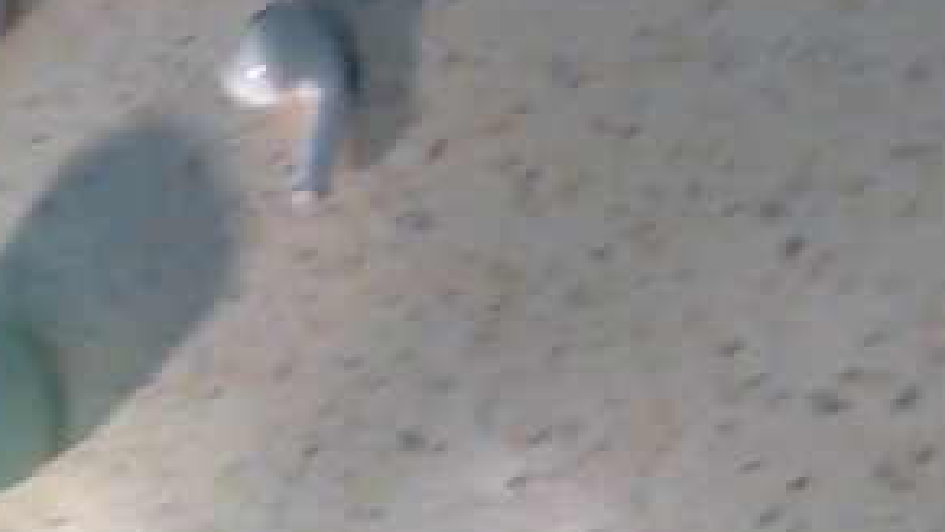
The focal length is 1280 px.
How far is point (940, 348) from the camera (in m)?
0.158
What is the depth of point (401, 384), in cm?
21.4
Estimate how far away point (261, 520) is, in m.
0.239
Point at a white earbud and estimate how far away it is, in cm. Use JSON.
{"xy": [293, 56], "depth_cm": 20.6}
